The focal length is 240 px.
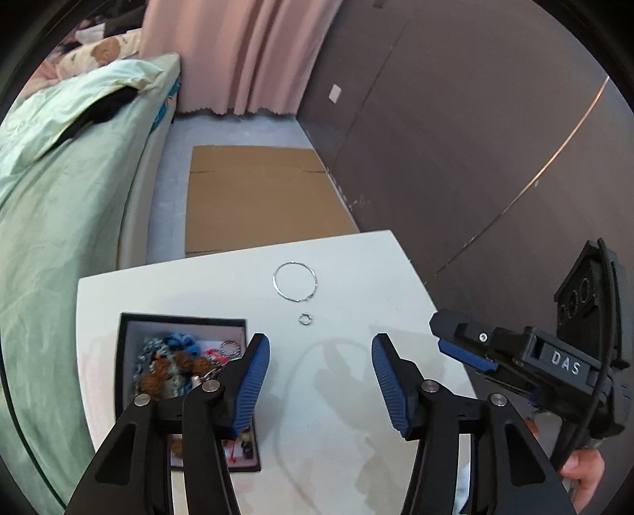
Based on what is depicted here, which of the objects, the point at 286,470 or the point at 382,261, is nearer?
the point at 286,470

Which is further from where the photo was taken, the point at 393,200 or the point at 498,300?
the point at 393,200

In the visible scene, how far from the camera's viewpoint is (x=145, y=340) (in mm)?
160

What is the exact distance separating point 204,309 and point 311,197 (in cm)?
89.6

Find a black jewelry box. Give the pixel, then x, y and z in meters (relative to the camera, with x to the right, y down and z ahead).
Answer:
[131, 329], at (-0.144, 0.041, 0.143)

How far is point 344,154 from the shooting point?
102.0 cm

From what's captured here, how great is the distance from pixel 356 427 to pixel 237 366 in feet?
0.596

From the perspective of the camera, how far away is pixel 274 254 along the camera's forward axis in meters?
0.282

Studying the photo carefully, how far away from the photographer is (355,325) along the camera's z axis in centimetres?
26.8

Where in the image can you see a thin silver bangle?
(295, 281)

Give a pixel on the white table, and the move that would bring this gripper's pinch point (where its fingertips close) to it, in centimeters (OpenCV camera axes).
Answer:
(356, 269), offset (4.8, -4.2, 17.9)

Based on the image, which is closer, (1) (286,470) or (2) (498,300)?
(1) (286,470)

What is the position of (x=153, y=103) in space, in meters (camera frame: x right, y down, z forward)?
(-0.521, -0.542, 0.490)

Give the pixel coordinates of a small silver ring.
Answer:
(305, 319)

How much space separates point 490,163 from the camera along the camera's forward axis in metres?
0.460

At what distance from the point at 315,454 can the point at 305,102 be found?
169.3 cm

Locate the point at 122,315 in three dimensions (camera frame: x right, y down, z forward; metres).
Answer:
(-0.146, 0.030, 0.135)

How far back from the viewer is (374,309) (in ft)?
0.941

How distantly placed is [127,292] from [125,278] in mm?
18

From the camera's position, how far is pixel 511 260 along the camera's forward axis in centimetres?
45.8

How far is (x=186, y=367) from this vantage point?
16.5 centimetres

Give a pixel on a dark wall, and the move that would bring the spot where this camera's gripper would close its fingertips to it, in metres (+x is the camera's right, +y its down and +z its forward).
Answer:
[475,138], offset (0.418, -0.399, 0.346)

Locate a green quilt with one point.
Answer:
(52, 221)
